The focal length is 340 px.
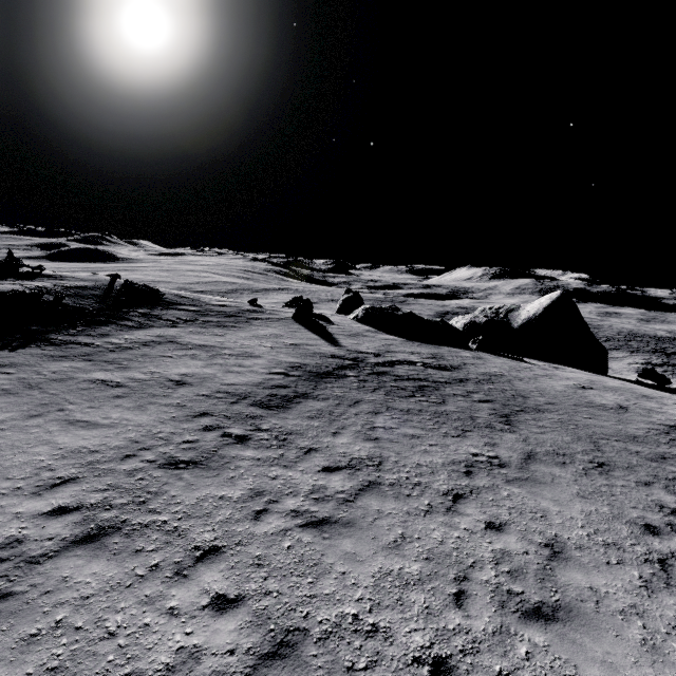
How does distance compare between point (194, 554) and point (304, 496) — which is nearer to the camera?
point (194, 554)

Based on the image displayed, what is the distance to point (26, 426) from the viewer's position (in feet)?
31.9

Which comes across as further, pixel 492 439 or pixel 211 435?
pixel 492 439

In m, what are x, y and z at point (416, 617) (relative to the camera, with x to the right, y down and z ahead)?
(1.27, 4.50, 5.45)

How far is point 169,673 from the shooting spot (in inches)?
173

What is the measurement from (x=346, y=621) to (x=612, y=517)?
732cm

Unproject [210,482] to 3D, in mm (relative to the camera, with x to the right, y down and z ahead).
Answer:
(-3071, 3479, 8156)

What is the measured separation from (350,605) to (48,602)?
462 cm

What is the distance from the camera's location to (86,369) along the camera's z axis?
1419cm

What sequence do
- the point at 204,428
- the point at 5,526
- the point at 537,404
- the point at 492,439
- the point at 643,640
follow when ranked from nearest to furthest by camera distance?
1. the point at 643,640
2. the point at 5,526
3. the point at 204,428
4. the point at 492,439
5. the point at 537,404

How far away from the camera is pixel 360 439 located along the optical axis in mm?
10836

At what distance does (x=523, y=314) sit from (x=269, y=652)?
3334 cm

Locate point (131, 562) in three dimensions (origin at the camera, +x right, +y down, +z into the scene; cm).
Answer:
(-360, 391, 589)

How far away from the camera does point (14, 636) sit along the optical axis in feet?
15.2

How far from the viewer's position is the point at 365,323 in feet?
102

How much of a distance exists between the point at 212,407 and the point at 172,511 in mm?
5121

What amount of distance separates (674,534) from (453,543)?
5598 mm

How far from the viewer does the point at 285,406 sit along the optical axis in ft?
41.7

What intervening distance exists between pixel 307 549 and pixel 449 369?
575 inches

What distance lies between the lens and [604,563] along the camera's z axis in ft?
22.7

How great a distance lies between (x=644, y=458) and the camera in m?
11.4

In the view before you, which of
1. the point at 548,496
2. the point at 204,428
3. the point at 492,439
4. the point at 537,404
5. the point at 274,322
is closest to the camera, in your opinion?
the point at 548,496

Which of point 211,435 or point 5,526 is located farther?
point 211,435
